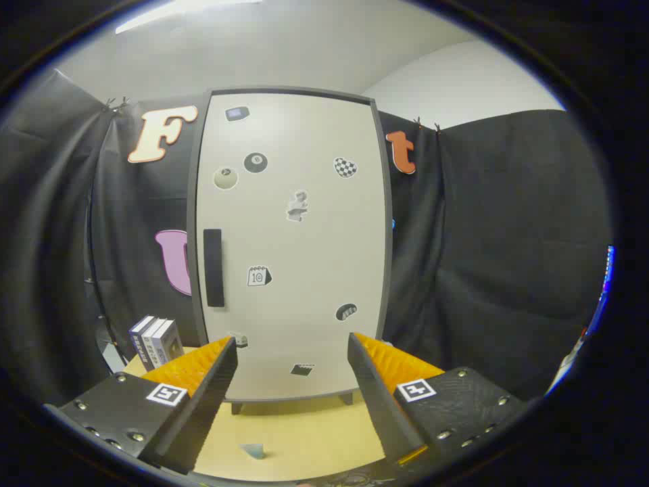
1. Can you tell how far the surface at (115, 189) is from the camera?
Around 58.0 centimetres.
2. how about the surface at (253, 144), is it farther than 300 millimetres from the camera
Yes.
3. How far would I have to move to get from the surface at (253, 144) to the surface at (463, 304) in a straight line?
Around 122.3 centimetres.
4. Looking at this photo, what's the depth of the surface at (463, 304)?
Around 98.2 centimetres.
